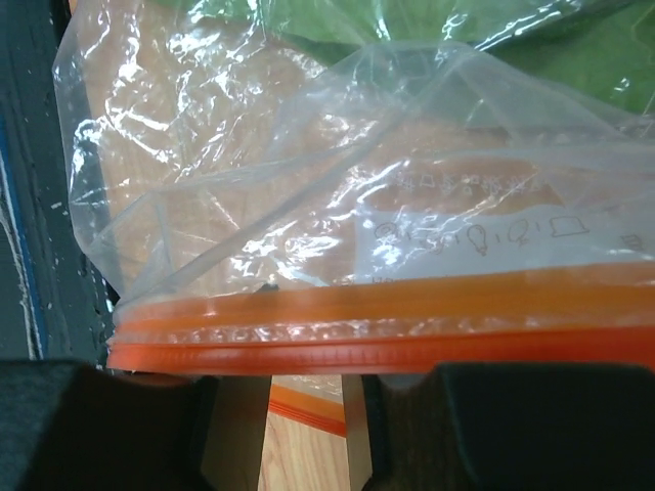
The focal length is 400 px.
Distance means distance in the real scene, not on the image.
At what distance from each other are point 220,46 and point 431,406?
20.8 cm

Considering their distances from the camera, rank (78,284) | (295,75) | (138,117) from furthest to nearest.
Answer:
(78,284), (138,117), (295,75)

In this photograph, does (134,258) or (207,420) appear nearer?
(207,420)

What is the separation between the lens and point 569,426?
1.20 inches

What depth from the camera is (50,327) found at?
0.250 metres

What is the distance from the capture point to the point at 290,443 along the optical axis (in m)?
0.198

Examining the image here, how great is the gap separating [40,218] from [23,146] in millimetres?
46

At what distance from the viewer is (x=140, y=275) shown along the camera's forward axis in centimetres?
21.6

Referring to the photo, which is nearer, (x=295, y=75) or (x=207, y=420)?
(x=207, y=420)

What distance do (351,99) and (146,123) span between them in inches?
4.41

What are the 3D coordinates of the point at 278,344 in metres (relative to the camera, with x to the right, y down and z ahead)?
(-0.009, 0.019, 0.075)

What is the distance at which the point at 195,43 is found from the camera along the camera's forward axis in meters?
0.202

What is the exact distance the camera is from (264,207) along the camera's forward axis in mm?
198

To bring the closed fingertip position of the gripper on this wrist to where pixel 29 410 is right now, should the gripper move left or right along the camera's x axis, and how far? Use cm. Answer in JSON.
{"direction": "left", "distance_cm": 1.7}

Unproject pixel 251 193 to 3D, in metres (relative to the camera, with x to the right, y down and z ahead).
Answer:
(-0.037, -0.024, 0.199)

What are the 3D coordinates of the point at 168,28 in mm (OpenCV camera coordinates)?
(-81, -111, 205)

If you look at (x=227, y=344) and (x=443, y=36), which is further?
(x=443, y=36)

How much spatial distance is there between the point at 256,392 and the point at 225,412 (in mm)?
31

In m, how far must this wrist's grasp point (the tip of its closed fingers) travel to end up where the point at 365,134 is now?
0.082

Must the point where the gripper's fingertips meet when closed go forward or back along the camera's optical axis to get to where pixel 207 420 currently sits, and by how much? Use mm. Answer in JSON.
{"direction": "back", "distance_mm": 91}

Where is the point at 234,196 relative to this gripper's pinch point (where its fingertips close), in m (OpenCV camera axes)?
(-0.039, -0.043, 0.053)

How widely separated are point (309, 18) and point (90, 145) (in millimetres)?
142

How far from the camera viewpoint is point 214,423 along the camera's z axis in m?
0.061

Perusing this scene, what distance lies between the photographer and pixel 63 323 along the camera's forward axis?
24.6 centimetres

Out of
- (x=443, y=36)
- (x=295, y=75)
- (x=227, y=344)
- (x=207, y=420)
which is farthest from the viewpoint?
(x=295, y=75)

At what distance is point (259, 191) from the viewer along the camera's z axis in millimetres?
198
